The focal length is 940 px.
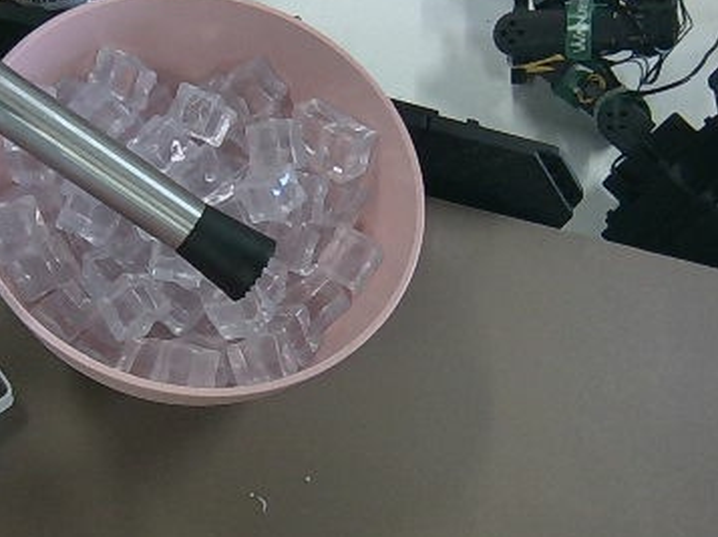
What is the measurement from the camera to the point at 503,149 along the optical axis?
0.516 meters

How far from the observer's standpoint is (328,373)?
1.567 feet

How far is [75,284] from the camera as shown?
408 millimetres

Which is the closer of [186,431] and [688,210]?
[186,431]

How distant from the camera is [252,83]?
0.460 m

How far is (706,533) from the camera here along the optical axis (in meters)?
0.500

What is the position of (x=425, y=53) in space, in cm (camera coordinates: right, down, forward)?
(4.9, -16.0, 72.2)

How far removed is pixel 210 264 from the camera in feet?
1.297

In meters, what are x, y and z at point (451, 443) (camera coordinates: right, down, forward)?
(0.048, 0.090, 0.481)

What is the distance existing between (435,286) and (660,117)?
11.60 inches

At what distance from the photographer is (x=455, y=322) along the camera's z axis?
0.512 meters

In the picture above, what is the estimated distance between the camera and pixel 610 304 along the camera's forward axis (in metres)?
0.546

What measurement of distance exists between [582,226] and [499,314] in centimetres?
18.9

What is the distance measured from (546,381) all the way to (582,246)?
9.1cm

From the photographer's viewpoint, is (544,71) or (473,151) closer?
(473,151)

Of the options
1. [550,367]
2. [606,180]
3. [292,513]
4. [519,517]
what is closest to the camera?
[292,513]

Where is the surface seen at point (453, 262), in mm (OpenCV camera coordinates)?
(52, -3, 529)

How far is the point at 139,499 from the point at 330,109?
0.207 meters

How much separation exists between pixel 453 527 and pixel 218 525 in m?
0.118

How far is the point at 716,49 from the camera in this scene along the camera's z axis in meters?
0.809

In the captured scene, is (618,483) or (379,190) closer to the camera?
(379,190)

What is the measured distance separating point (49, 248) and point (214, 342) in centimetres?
8.4

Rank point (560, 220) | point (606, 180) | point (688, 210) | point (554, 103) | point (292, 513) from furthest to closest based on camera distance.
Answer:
point (554, 103)
point (606, 180)
point (688, 210)
point (560, 220)
point (292, 513)
